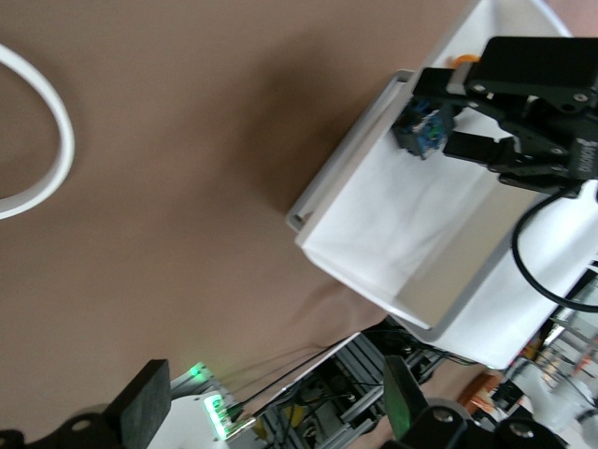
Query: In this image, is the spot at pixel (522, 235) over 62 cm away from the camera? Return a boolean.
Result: false
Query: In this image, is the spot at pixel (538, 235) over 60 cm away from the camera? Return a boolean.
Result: false
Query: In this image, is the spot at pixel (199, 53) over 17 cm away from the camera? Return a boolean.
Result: true
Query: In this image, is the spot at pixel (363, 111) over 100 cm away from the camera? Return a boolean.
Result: false
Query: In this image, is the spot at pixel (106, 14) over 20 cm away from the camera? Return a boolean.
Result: true
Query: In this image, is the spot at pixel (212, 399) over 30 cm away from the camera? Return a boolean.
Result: true
